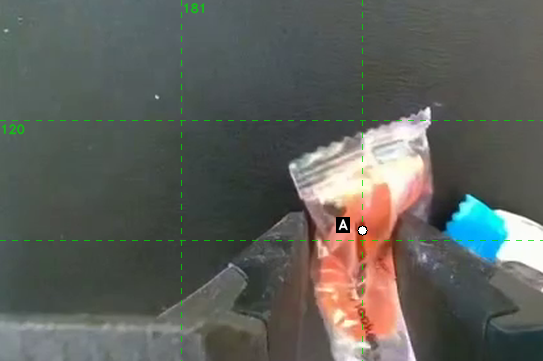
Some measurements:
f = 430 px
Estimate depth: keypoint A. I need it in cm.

10.0 cm

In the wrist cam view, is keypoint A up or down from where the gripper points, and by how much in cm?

0.6 cm up

